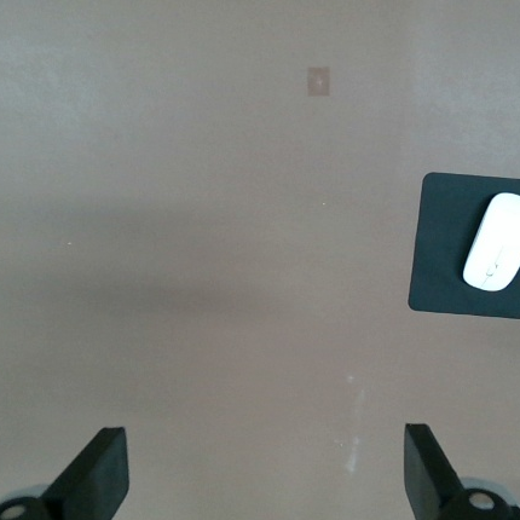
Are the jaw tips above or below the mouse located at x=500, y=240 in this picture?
Below.

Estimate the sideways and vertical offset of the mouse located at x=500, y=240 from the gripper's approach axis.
Right: 231 mm, then up: 50 mm.

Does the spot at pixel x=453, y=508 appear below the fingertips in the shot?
Yes.

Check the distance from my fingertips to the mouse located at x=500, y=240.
425 mm.

